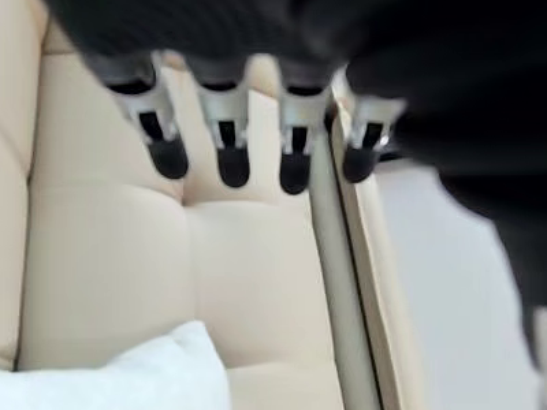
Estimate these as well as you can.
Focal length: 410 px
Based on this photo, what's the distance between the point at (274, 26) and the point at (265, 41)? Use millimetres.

7 mm

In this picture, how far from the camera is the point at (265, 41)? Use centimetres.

8.5 cm

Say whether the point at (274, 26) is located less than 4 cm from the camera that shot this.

Nope

